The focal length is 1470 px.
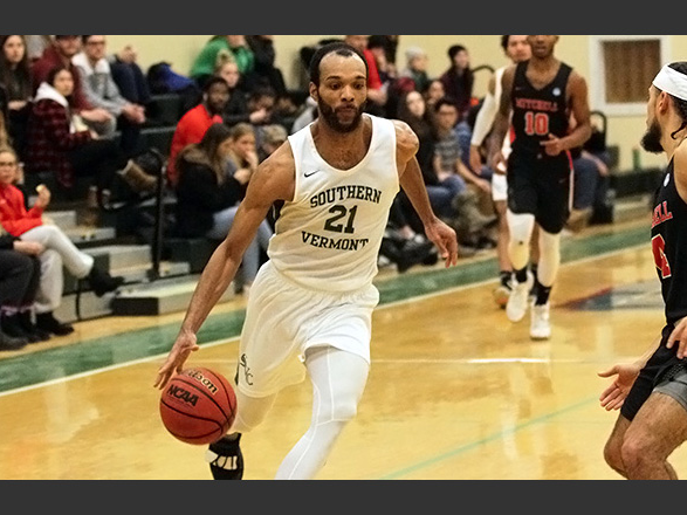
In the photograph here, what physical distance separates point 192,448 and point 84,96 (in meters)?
6.44

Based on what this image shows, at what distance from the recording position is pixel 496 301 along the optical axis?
12.7 meters

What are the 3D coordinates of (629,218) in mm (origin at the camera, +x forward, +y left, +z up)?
(19894, -3846, 528)

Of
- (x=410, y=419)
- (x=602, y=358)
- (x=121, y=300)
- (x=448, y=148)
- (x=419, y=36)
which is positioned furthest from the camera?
(x=419, y=36)

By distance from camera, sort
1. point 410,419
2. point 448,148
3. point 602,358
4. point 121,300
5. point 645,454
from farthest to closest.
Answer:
point 448,148 → point 121,300 → point 602,358 → point 410,419 → point 645,454

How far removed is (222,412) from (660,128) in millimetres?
2069

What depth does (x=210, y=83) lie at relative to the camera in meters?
13.8

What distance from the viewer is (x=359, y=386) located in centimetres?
584

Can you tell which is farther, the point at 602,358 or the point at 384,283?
the point at 384,283

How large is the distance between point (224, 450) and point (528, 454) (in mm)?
1745

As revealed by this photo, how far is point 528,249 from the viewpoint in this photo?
456 inches

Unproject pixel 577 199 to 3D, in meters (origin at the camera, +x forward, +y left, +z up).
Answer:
(18.07, -2.86, 0.71)

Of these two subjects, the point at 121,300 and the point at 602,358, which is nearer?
the point at 602,358

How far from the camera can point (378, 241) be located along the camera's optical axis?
20.3 ft

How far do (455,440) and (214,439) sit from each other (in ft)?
7.24

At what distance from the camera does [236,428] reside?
21.4 ft

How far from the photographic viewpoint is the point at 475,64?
2126 centimetres

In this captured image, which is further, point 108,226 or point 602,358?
point 108,226

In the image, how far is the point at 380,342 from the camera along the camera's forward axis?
36.7 ft

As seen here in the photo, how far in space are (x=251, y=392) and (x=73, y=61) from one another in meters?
8.00

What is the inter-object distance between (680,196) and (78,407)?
487 cm

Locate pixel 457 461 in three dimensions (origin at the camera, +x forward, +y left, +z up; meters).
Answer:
(7.49, -0.58, -1.04)

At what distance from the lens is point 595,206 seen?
19.1 metres
